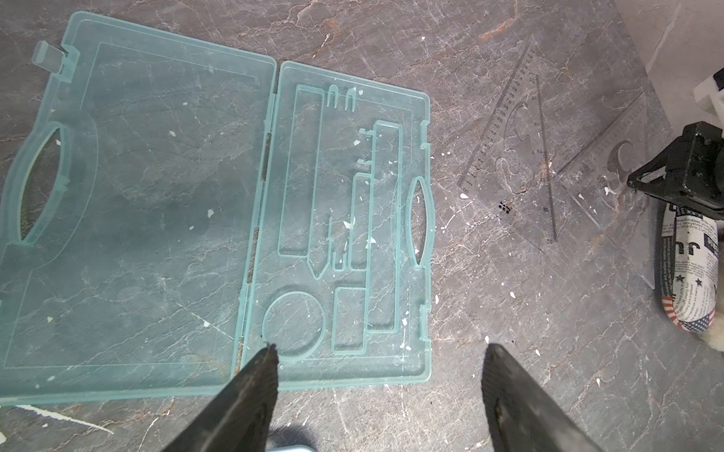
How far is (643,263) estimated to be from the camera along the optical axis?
347 mm

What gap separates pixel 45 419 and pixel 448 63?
43.1 centimetres

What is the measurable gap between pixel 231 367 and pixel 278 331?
0.126ft

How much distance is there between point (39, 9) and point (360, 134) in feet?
0.889

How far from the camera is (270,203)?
0.259 meters

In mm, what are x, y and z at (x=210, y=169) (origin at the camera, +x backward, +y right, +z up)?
(-252, -124, 44)

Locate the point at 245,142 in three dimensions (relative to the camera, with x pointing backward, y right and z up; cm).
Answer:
(-26.2, -10.0, 6.9)

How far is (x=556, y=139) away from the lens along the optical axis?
34.6 cm

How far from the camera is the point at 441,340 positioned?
0.276 metres

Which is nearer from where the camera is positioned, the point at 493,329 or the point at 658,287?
the point at 493,329

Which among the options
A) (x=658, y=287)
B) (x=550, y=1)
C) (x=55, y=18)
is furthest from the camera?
(x=550, y=1)

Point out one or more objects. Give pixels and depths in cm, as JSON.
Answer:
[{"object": "ruler set case", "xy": [140, 201], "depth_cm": 23.8}]

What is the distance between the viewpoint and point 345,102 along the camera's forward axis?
28.9 cm

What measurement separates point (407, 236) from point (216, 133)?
0.188 metres

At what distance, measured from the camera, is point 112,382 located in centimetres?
22.0

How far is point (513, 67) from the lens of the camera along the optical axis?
0.349m

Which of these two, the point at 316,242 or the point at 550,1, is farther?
the point at 550,1

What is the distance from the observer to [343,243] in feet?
0.880
